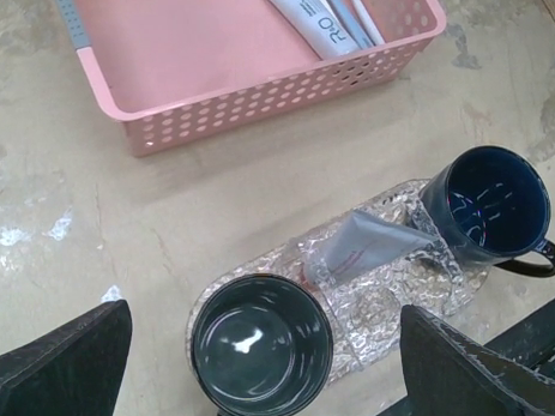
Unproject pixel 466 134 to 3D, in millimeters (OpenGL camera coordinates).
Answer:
(188, 72, -510)

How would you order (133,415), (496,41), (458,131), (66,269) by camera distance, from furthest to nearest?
(496,41) > (458,131) > (66,269) > (133,415)

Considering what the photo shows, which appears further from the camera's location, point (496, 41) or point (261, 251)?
point (496, 41)

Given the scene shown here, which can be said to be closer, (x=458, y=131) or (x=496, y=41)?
(x=458, y=131)

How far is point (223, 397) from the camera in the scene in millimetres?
349

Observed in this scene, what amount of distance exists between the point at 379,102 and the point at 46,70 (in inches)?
11.90

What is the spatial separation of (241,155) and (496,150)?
21.1cm

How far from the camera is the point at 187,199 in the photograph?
1.432 feet

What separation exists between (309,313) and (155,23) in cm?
30.7

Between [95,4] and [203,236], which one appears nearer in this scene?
[203,236]

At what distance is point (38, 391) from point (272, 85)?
342mm

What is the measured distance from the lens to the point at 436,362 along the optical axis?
109 millimetres

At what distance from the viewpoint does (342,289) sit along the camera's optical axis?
347 mm

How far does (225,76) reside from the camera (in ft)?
1.57

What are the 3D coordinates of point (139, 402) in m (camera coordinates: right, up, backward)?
(-0.102, -0.144, -0.379)

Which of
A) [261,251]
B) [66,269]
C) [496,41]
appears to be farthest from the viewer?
[496,41]

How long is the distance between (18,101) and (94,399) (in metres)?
0.39

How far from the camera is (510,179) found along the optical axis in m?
0.42

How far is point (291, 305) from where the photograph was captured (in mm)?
360

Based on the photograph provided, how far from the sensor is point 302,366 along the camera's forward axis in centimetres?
36.6

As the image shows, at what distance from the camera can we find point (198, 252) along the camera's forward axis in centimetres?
42.3

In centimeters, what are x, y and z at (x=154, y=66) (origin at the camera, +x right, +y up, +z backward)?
(-11.0, 12.6, -46.9)

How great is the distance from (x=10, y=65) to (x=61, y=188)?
12.2 centimetres
